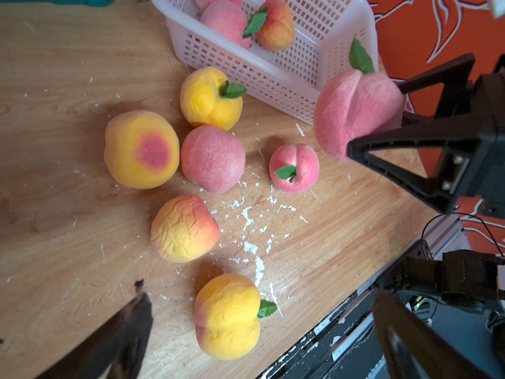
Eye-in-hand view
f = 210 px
Prompt: Is the leaf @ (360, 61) lost if only the right half of the frame is kept?
A. yes
B. no
Response: B

Prompt: If a loop walks image rows from top to bottom, which of the leaf or the yellow peach @ (186, 233) does it hit first?
A. the leaf
B. the yellow peach
Response: A

Prompt: Suppose the yellow-orange peach @ (276, 33) was accidentally set down in the yellow peach @ (186, 233)'s spot. To return it, should it go right or left in this view?
A. right
B. left
Response: A

Prompt: So that the arms' paths don't cross, which object should the left-hand arm in the image handle, the yellow peach @ (186, 233) or the yellow-orange peach @ (276, 33)?
A. the yellow peach
B. the yellow-orange peach
Response: A

Prompt: If the robot must leave behind whichever item appears nearer the top of the photo, which of the yellow-orange peach @ (276, 33) or the yellow peach @ (186, 233) does it take?
A. the yellow-orange peach
B. the yellow peach
Response: B

Prompt: If I flick the leaf sideways toward whichever left-or-right border of the image is closest, does it go right or left?
A. right
B. left
Response: A

